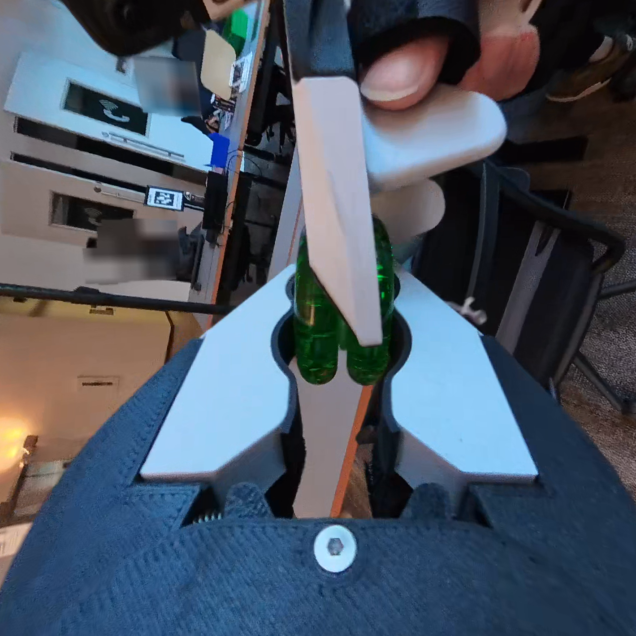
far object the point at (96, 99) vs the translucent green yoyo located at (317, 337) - The point at (96, 99).
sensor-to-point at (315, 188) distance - 9 cm.
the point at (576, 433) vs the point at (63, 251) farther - The point at (63, 251).
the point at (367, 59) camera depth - 9 cm.
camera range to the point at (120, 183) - 467 cm.
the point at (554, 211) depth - 67 cm.
